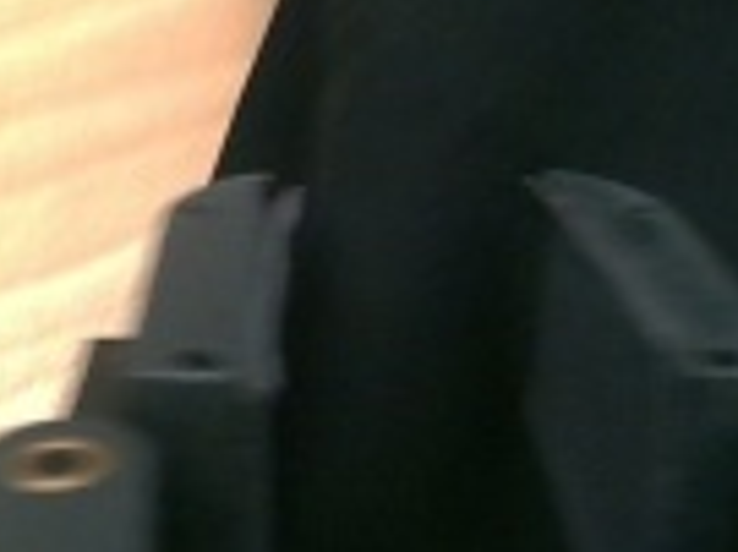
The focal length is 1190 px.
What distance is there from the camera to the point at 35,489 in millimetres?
68

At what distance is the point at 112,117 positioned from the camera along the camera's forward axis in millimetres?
160

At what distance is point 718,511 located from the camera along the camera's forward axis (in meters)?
0.077

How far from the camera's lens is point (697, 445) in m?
0.076

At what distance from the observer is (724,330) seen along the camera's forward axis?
3.17 inches

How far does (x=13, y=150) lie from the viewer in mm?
160

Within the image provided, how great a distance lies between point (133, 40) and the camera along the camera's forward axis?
16.6 cm

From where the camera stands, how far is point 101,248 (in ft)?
0.500

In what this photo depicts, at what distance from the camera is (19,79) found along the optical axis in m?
0.165
